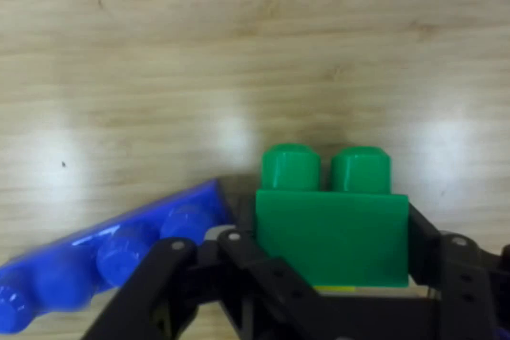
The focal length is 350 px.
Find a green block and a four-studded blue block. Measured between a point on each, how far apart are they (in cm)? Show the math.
Green block: at (336, 232), depth ≈ 14.1 cm
Four-studded blue block: at (50, 280), depth ≈ 15.6 cm
Offset across the image ≈ 12.6 cm
Depth offset = 15.6 - 14.1 = 1.5 cm
Total distance = sqrt(offset across the image^2 + depth offset^2) = sqrt(12.6^2 + 1.5^2) = 12.7 cm
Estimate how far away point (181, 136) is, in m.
0.18
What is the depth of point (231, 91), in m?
0.17
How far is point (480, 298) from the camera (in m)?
0.09
